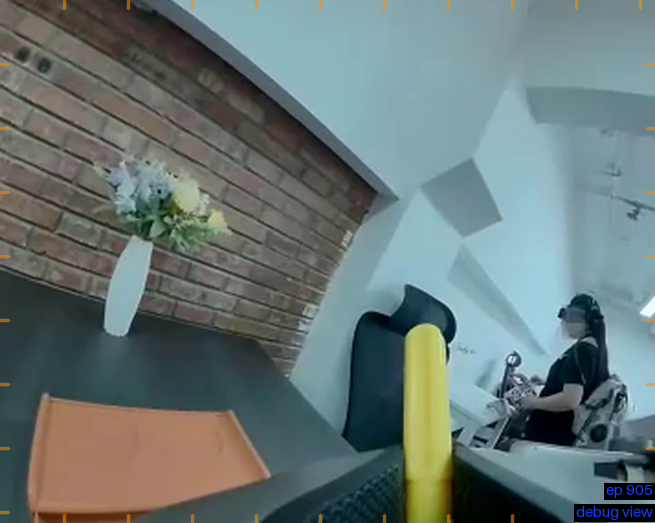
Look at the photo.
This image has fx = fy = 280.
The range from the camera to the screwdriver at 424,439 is 8.4 centimeters.
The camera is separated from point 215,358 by 67.9 centimeters.
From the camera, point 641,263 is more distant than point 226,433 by 177.7 centimeters.
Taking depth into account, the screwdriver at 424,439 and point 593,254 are 433.6 centimeters apart.
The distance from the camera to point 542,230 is 178.7 centimeters.
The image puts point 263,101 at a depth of 79.1 centimeters.
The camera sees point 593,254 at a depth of 266.7 centimeters.
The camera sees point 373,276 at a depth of 92.3 centimeters.
